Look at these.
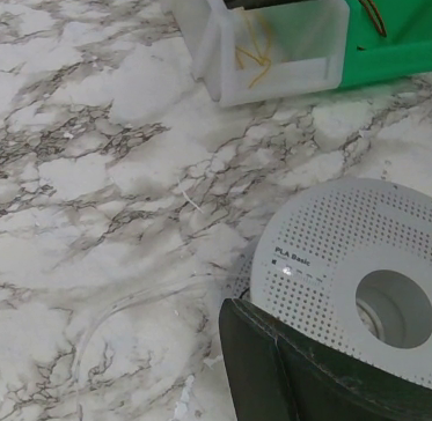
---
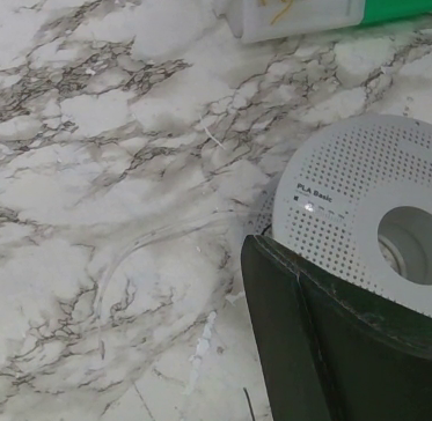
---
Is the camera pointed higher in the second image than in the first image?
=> No.
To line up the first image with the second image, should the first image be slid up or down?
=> Up.
